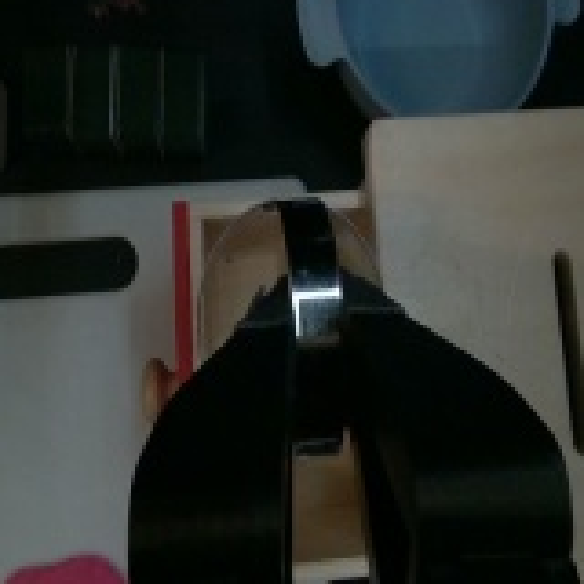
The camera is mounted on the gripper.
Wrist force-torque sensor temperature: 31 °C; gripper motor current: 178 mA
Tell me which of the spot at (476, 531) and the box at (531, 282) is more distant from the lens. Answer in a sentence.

The box at (531, 282) is more distant.

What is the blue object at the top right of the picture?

A blue basin-like container

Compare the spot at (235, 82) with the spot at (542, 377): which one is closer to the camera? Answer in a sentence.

The spot at (542, 377) is in front.

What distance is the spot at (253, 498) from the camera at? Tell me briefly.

Around 7.3 cm.

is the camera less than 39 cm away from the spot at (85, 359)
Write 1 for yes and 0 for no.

1

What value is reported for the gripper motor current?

178 mA

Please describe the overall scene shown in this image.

The image is a dim, slightly blurry view in which a black gripper extends from the bottom edge over a light wooden drawer or box with a red edge and a round knob. Pale, flat surfaces with dark elongated slots lie to the left and right, and a blue container and a dark green segmented object rest on a dark background at the top. Part of a bright pink object is visible in the lower left corner.

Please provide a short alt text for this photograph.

A black gripper reaches over an open wooden drawer on a dimly lit, cluttered surface.

